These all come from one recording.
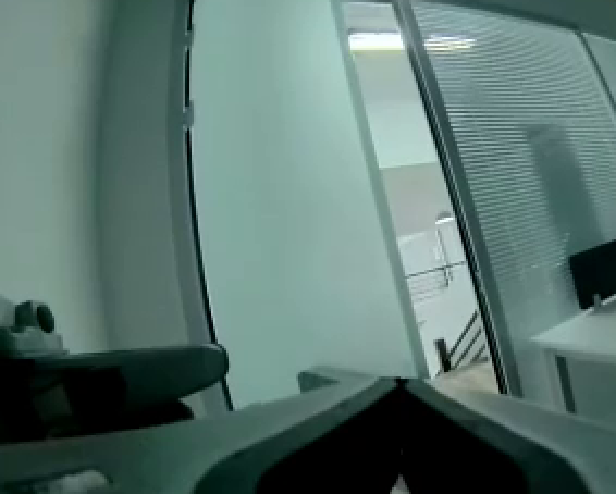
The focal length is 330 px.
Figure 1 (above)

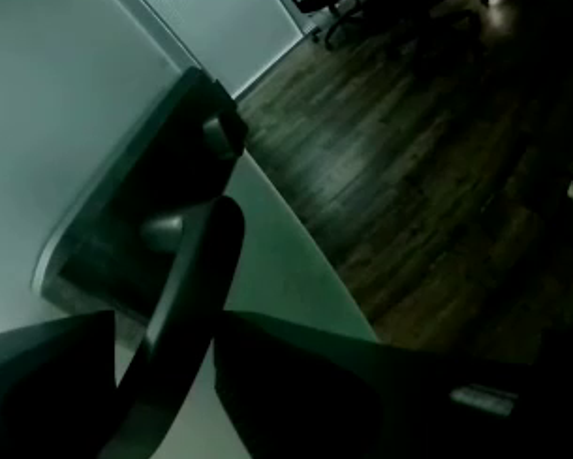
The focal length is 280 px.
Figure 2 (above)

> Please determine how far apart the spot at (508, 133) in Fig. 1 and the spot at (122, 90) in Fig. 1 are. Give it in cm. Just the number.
143.4
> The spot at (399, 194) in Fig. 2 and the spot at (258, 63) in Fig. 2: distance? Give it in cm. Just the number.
217.5
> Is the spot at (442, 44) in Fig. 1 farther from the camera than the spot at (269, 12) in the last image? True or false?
False.
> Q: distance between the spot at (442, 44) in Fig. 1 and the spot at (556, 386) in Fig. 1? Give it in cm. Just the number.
144.4
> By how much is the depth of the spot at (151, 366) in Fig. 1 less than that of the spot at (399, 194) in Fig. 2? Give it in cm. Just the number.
103.4
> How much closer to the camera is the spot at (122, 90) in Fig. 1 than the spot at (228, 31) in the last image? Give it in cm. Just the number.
133.0
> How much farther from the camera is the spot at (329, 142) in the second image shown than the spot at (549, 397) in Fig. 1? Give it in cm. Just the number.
70.5
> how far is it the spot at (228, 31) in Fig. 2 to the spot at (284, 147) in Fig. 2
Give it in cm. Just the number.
151.3
